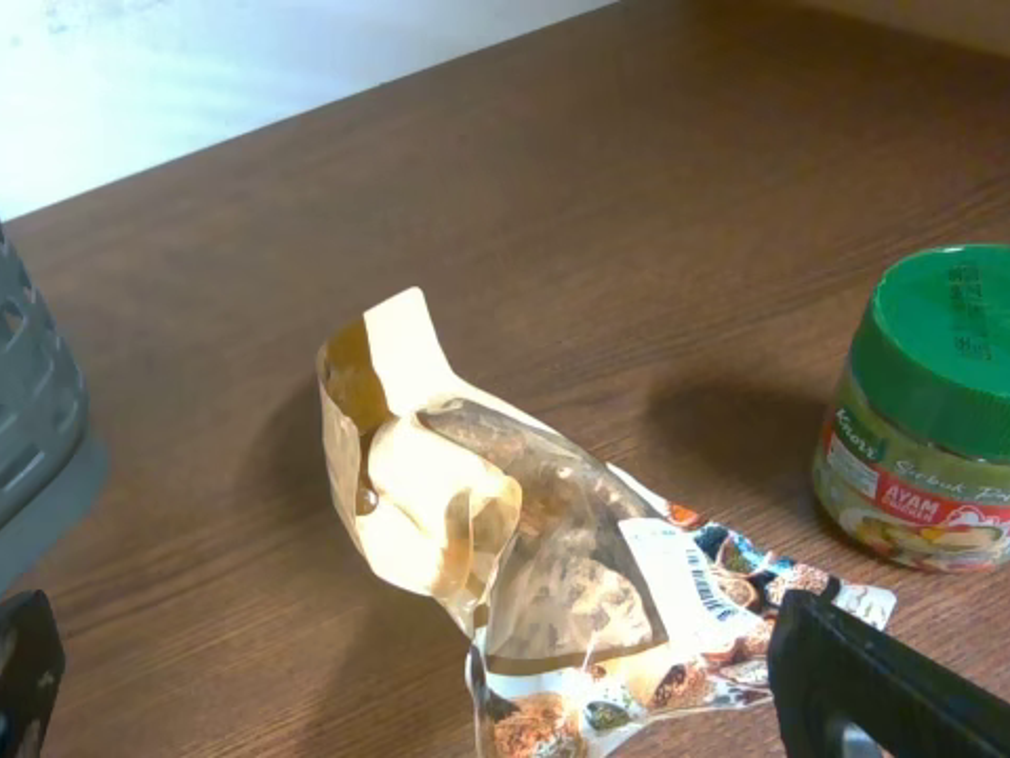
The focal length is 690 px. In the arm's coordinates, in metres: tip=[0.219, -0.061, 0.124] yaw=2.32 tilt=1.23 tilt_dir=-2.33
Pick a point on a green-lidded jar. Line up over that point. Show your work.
Green-lidded jar: pixel (964, 411)
Spot straight below the gripper: below the picture
Offset right in the picture ≈ 0.131 m
Offset up in the picture ≈ 0.076 m
Picture right, in the arm's axes = (cos(yaw), sin(yaw)) = (cos(2.32), sin(2.32)) = (-0.681, 0.732)
Picture up, in the arm's axes = (-sin(yaw), cos(yaw)) = (-0.732, -0.681)
Move = offset right × picture right + offset up × picture up = 0.131 × (-0.681, 0.732) + 0.076 × (-0.732, -0.681) = (-0.145, 0.044) m
New position = tip + move = (0.219, -0.061) + (-0.145, 0.044) = (0.074, -0.017) m
Distance to move = √((-0.145)² + 0.044²) = 0.152 m
Lined up before the move (within 0.02 m)? 0.152 ≥ 0.02, so no
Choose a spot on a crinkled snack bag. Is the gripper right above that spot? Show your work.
Crinkled snack bag: pixel (535, 550)
Spot straight below the gripper: below the picture
Offset right in the picture ≈ 0.017 m
Offset up in the picture ≈ 0.068 m
Picture right, in the arm's axes = (cos(yaw), sin(yaw)) = (cos(2.32), sin(2.32)) = (-0.681, 0.732)
Picture up, in the arm's axes = (-sin(yaw), cos(yaw)) = (-0.732, -0.681)
Move = offset right × picture right + offset up × picture up = 0.017 × (-0.681, 0.732) + 0.068 × (-0.732, -0.681) = (-0.061, -0.034) m
New position = tip + move = (0.219, -0.061) + (-0.061, -0.034) = (0.158, -0.095) m
Distance to move = √((-0.061)² + (-0.034)²) = 0.070 m
Lined up (within 0.02 m)? 0.070 ≥ 0.02, so no
